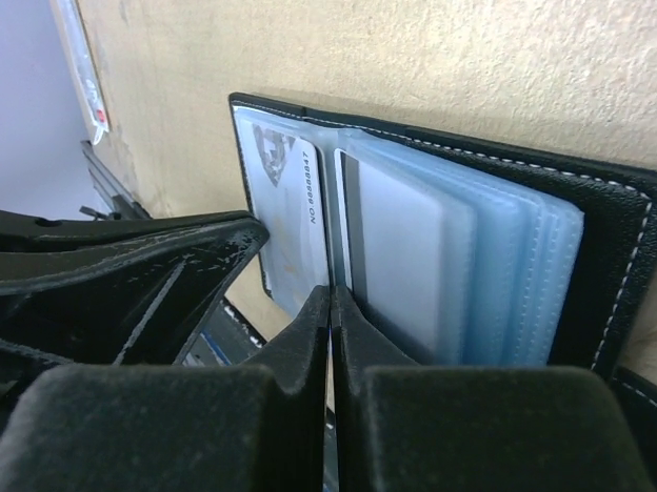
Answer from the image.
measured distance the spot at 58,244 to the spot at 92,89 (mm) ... 354
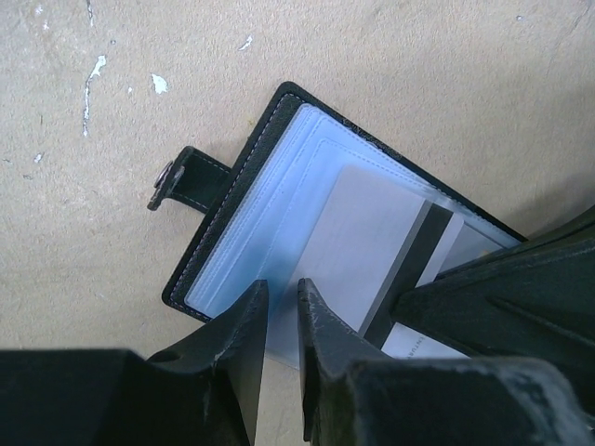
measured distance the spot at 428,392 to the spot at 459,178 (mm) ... 150
